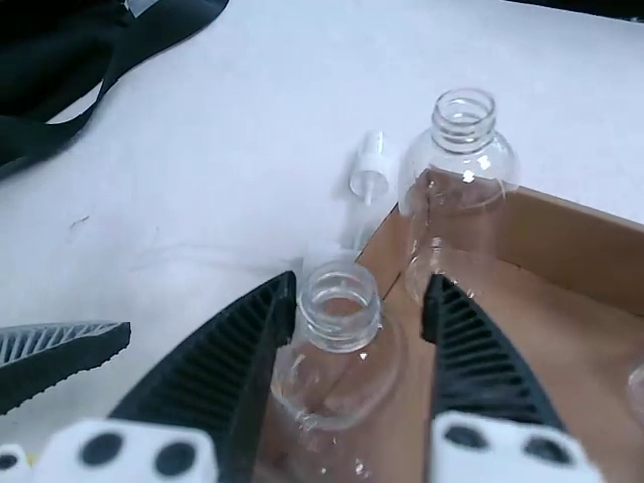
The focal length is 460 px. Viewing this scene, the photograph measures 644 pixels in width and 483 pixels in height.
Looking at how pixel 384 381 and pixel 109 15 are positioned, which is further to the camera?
pixel 109 15

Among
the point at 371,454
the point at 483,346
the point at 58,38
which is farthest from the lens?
the point at 58,38

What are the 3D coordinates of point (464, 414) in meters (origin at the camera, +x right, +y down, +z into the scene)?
(0.027, 0.032, 0.083)

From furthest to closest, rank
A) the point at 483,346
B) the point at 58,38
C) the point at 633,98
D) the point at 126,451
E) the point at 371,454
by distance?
the point at 58,38 → the point at 633,98 → the point at 371,454 → the point at 483,346 → the point at 126,451

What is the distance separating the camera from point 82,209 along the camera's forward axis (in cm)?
35.7

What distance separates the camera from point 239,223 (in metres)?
0.311

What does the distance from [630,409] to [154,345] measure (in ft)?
0.770

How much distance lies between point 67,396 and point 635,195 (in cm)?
33.6

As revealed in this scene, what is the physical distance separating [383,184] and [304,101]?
128 millimetres

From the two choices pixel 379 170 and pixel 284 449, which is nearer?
pixel 284 449

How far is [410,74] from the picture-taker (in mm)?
379

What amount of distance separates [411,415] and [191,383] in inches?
5.65

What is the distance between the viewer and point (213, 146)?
37.5 centimetres

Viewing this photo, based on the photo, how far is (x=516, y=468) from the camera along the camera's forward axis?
7.2 cm

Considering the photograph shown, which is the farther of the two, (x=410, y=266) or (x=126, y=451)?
(x=410, y=266)

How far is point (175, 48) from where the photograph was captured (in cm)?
50.2

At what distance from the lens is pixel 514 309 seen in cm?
23.1

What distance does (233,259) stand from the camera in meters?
0.291

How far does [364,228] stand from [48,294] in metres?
0.213

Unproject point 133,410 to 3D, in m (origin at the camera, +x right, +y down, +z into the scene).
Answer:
(-0.034, 0.032, 0.085)

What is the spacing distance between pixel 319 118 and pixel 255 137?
54 millimetres

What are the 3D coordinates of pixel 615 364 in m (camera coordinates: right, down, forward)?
(0.134, 0.057, 0.204)

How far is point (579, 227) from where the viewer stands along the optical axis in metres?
0.200
